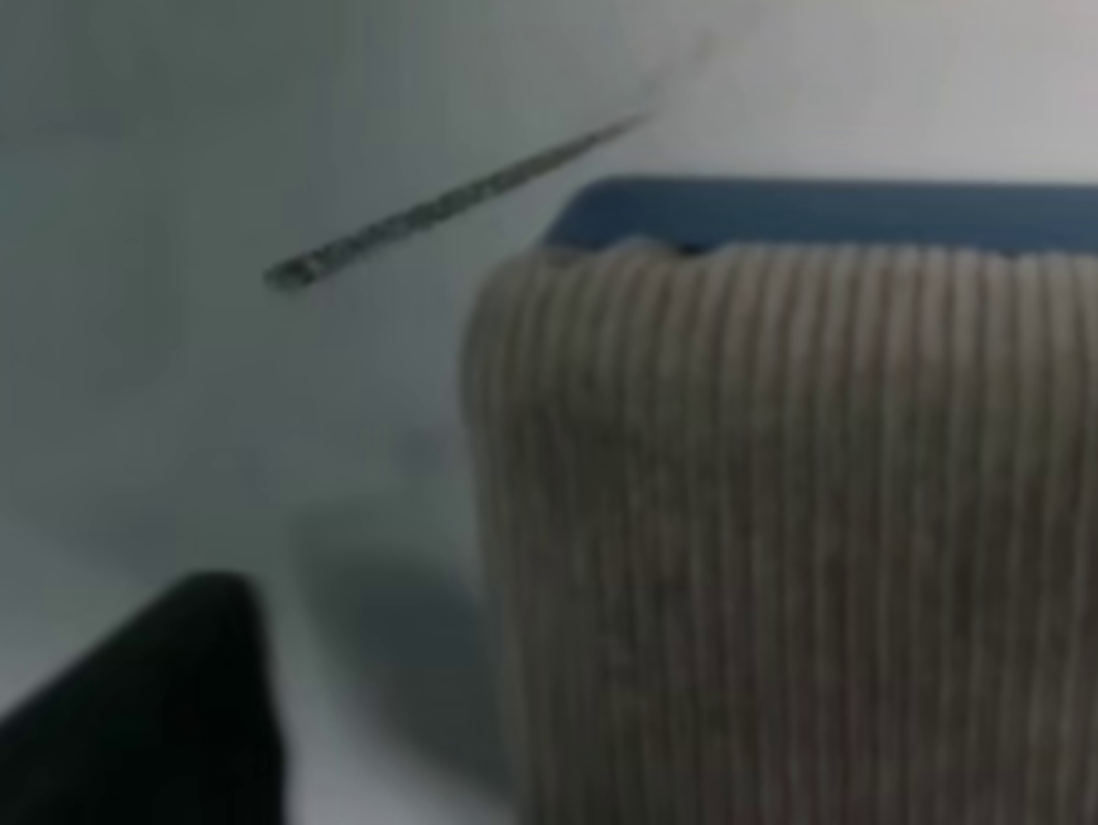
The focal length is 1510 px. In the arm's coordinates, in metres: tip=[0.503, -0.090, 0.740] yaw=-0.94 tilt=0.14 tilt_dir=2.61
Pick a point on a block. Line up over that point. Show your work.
Block: at (920, 528)
Spot straight below the gripper: (794, 607)
Gap right in the picture ≈ 0.009 m
Gap up in the picture ≈ 0.021 m
Picture right, in the arm's axes = (cos(yaw), sin(yaw)) = (cos(-0.94), sin(-0.94)) = (0.590, -0.808)
Picture up, in the arm's axes = (-sin(yaw), cos(yaw)) = (0.808, 0.590)
Move = gap right * picture right + gap up * picture up = 0.009 * (0.590, -0.808) + 0.021 * (0.808, 0.590) = (0.022, 0.005) m
New position = tip + move = (0.503, -0.090) + (0.022, 0.005) = (0.525, -0.085) m
Distance to move = sqrt(0.022^2 + 0.005^2) = 0.023 m
Lined up to begin with (within 0.02 m)? 0.023 >= 0.02, so no
